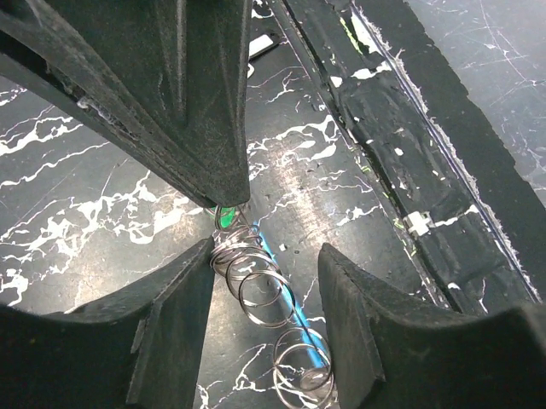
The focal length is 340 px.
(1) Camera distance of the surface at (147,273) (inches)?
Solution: roughly 11.1 inches
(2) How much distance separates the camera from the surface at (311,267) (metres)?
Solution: roughly 0.284 metres
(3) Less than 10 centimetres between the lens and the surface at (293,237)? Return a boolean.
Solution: false
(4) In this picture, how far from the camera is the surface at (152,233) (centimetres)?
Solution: roughly 29.2 centimetres
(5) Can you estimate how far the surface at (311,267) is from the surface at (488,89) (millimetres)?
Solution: roughly 254 millimetres
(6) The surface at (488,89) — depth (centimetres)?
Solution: roughly 33.1 centimetres
